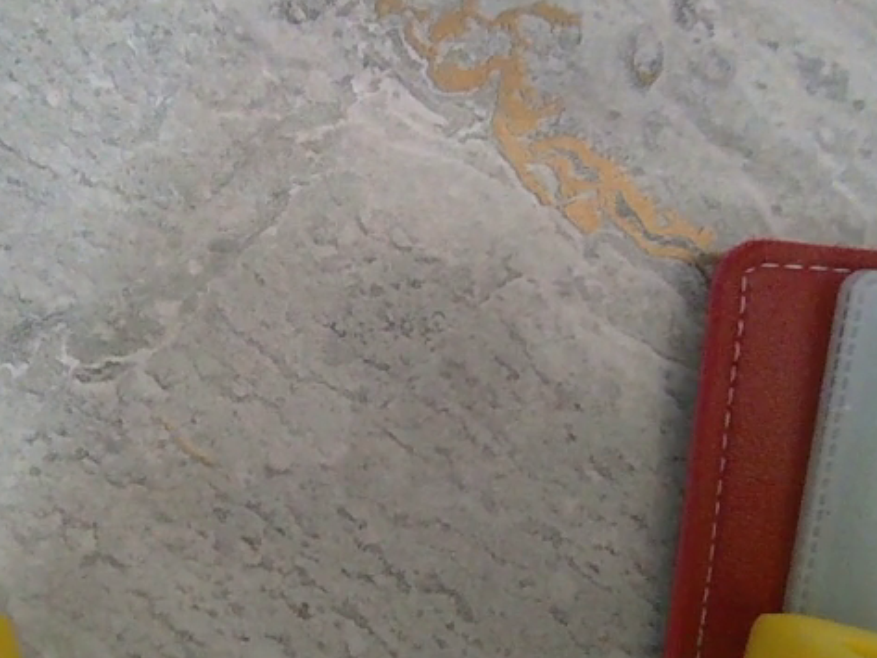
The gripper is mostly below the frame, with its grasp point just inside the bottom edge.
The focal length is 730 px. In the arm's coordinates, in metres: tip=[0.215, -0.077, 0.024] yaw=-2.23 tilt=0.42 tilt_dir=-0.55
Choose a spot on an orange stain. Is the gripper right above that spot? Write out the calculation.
Orange stain: at (596, 195)
Where the gripper would land: (383, 619)
Gap right in the image: about 0.030 m
Gap up in the image: about 0.061 m
Image right, in the arm's axes = (cos(yaw), sin(yaw)) = (cos(-2.23), sin(-2.23)) = (-0.612, -0.790)
Image up, in the arm's axes = (-sin(yaw), cos(yaw)) = (0.790, -0.612)
Move = gap right * image right + gap up * image up = 0.030 * (-0.612, -0.790) + 0.061 * (0.790, -0.612) = (0.030, -0.061) m
Goal = tip + move = (0.215, -0.077) + (0.030, -0.061) = (0.245, -0.138) m
Distance to move = sqrt(0.030^2 + (-0.061)^2) = 0.068 m
Lined up (within 0.02 m)? 0.068 >= 0.02, so no
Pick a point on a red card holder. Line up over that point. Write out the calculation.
Red card holder: at (774, 297)
Where the gripper would land: (383, 619)
Gap right in the image: about 0.051 m
Gap up in the image: about 0.046 m
Image right, in the arm's axes = (cos(yaw), sin(yaw)) = (cos(-2.23), sin(-2.23)) = (-0.612, -0.790)
Image up, in the arm's axes = (-sin(yaw), cos(yaw)) = (0.790, -0.612)
Move = gap right * image right + gap up * image up = 0.051 * (-0.612, -0.790) + 0.046 * (0.790, -0.612) = (0.005, -0.068) m
Goal = tip + move = (0.215, -0.077) + (0.005, -0.068) = (0.220, -0.145) m
Distance to move = sqrt(0.005^2 + (-0.068)^2) = 0.068 m
Lined up to begin with (within 0.02 m)? 0.068 >= 0.02, so no
